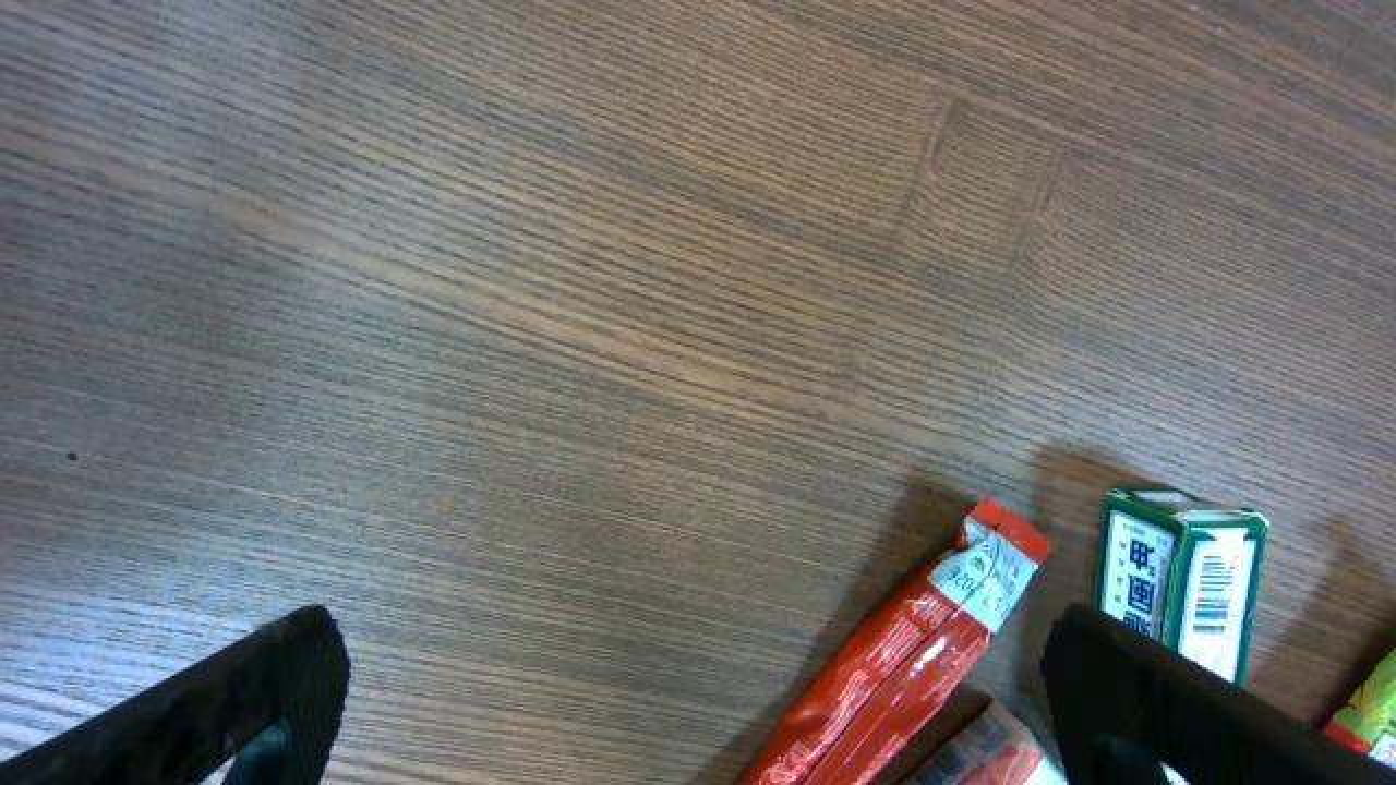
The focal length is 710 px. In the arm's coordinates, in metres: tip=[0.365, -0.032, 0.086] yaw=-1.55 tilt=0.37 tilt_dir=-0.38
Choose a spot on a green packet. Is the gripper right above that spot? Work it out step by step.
Green packet: at (1181, 541)
Going straight down, the gripper lands at: (643, 475)
Offset right in the picture ≈ 0.140 m
Offset up in the picture ≈ -0.015 m
Picture right, in the arm's axes = (cos(yaw), sin(yaw)) = (cos(-1.55), sin(-1.55)) = (0.021, -1.000)
Picture up, in the arm's axes = (-sin(yaw), cos(yaw)) = (1.000, 0.021)
Move = offset right × picture right + offset up × picture up = 0.140 × (0.021, -1.000) + (-0.015) × (1.000, 0.021) = (-0.012, -0.140) m
Target = tip + move = (0.365, -0.032) + (-0.012, -0.140) = (0.353, -0.172) m
Length of the move = √((-0.012)² + (-0.140)²) = 0.141 m
Lined up (within 0.02 m)? 0.141 ≥ 0.02, so no
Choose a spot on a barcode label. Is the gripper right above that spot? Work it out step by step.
Barcode label: at (1224, 557)
Going straight down, the gripper lands at: (643, 475)
Offset right in the picture ≈ 0.152 m
Offset up in the picture ≈ -0.019 m
Picture right, in the arm's axes = (cos(yaw), sin(yaw)) = (cos(-1.55), sin(-1.55)) = (0.021, -1.000)
Picture up, in the arm's axes = (-sin(yaw), cos(yaw)) = (1.000, 0.021)
Move = offset right × picture right + offset up × picture up = 0.152 × (0.021, -1.000) + (-0.019) × (1.000, 0.021) = (-0.016, -0.152) m
Target = tip + move = (0.365, -0.032) + (-0.016, -0.152) = (0.349, -0.184) m
Length of the move = √((-0.016)² + (-0.152)²) = 0.153 m
Lined up (within 0.02 m)? 0.153 ≥ 0.02, so no
